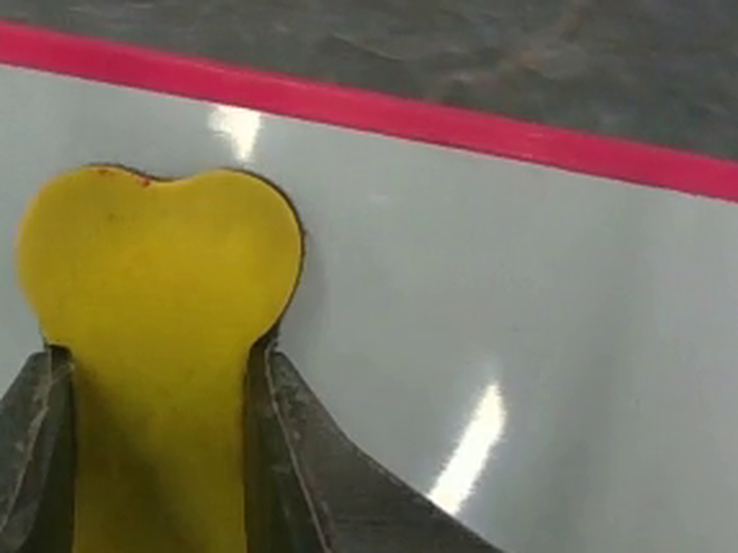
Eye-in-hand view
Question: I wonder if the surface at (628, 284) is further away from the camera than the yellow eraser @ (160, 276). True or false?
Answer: True.

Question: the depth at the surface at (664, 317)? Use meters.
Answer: Approx. 0.174 m.

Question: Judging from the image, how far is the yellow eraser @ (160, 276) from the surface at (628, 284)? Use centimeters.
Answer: Approx. 7.0 cm.

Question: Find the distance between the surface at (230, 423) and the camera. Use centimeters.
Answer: Approx. 14.7 cm.

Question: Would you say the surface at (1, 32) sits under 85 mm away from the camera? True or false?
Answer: False.

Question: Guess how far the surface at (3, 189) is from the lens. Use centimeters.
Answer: Approx. 15.1 cm.

